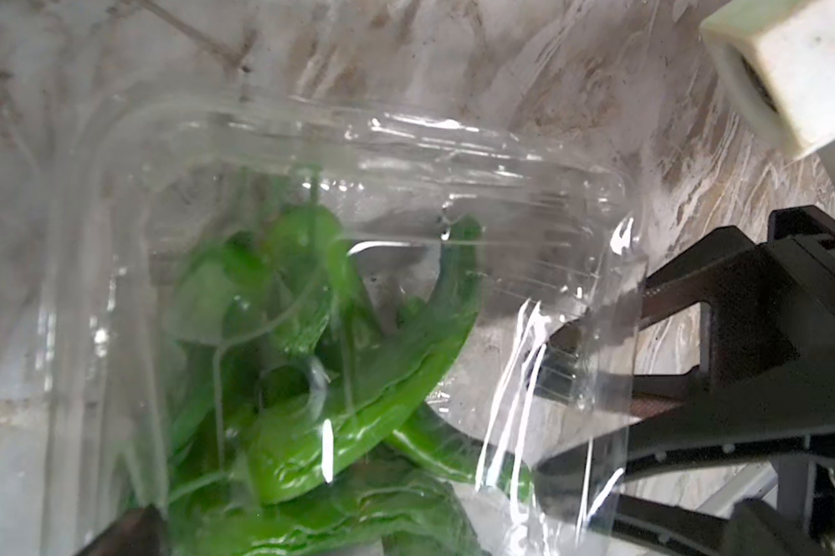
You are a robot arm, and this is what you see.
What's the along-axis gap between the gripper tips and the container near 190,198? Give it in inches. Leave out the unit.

2.8

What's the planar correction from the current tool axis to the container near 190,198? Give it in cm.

6.9 left / 2.3 up

